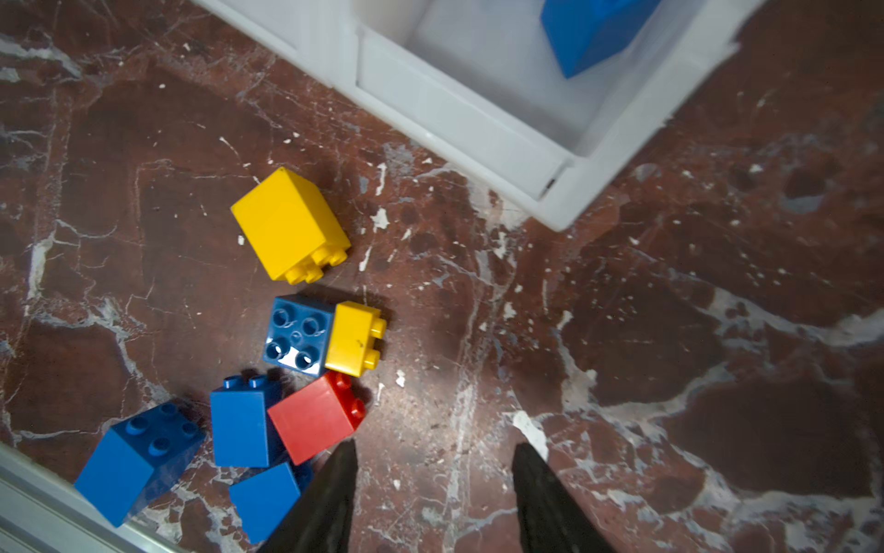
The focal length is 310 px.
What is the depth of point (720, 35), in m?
0.078
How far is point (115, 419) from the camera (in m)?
0.193
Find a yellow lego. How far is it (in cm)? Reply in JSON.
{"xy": [293, 231], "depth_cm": 14.3}
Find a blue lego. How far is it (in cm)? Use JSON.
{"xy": [142, 455], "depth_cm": 15.6}
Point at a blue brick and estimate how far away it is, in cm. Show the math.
Pixel: (302, 317)
Edge pixels: (268, 328), (329, 340)
Apparent size = √((329 − 268)² + (340 − 328)²) = 62 px
Actual size ≈ 3.2 cm
Depth = focal length × actual size ÷ apparent size = 310 × 3.2 ÷ 62 = 16.0 cm
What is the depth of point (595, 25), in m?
0.118
